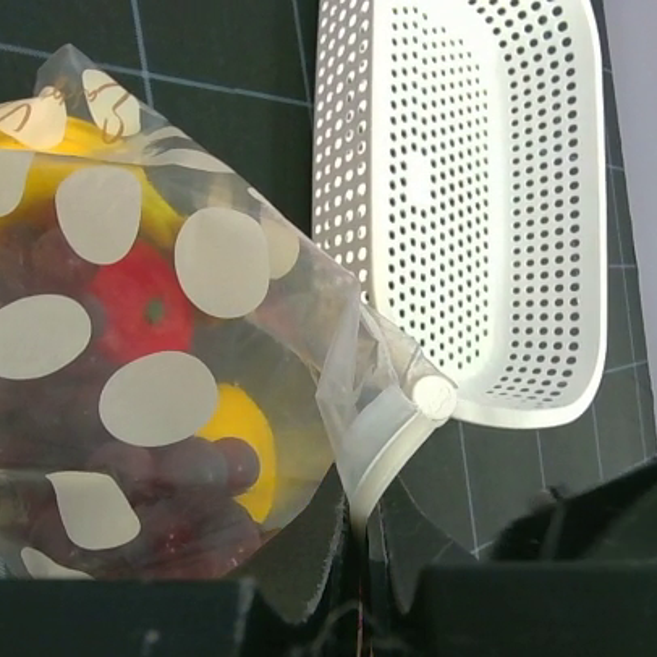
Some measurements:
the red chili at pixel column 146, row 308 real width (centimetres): 2
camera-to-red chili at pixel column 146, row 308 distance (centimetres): 17
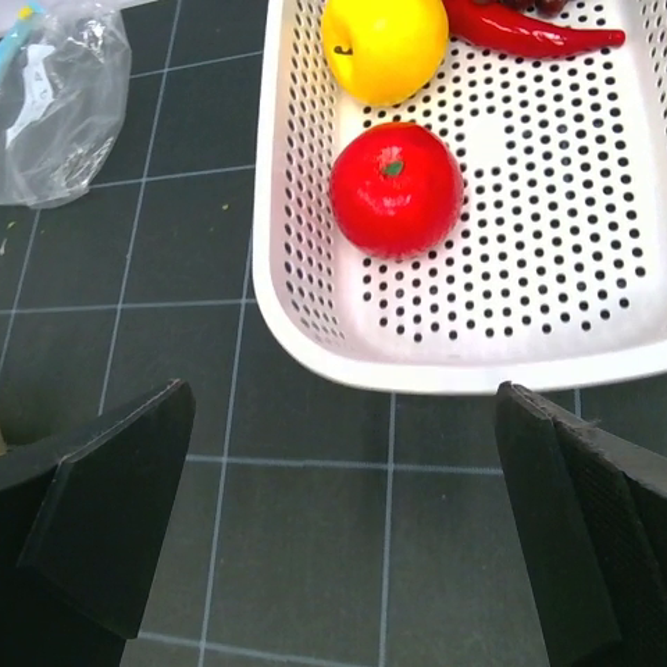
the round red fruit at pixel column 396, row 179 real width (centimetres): 7
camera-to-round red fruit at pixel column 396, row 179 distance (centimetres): 29
